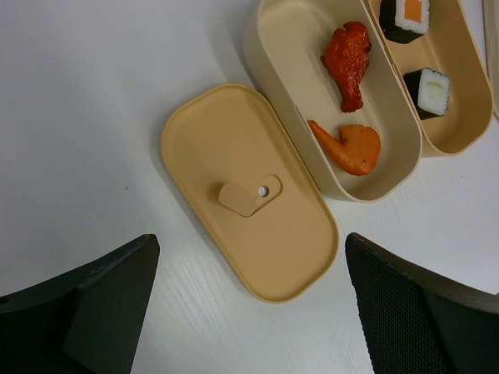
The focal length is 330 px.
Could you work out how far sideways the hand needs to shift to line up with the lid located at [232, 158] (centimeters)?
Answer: left by 1.4 centimeters
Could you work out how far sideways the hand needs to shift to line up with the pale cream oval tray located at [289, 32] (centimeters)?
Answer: right by 3.4 centimeters
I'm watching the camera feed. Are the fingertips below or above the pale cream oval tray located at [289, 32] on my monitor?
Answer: below
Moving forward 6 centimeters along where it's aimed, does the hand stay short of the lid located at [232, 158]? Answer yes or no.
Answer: yes
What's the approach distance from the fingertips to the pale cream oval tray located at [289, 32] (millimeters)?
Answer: ~213 millimeters
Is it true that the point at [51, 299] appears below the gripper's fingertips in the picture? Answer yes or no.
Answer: yes
